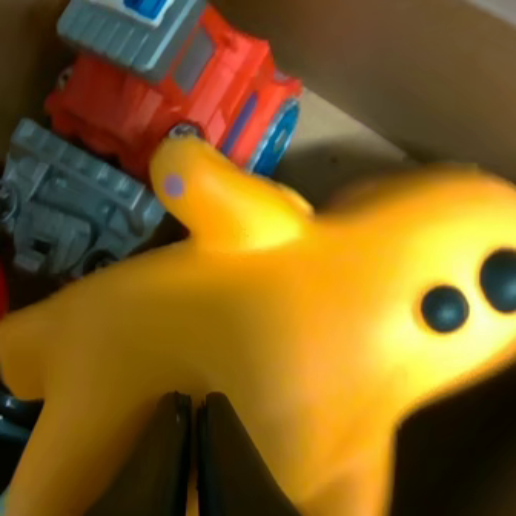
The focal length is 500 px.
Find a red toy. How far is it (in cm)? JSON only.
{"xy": [172, 76], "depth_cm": 12.4}
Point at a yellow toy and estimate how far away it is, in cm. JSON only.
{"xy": [337, 314], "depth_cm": 9.8}
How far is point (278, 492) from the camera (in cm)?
6.0
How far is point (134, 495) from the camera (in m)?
0.060
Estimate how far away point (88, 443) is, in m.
0.093
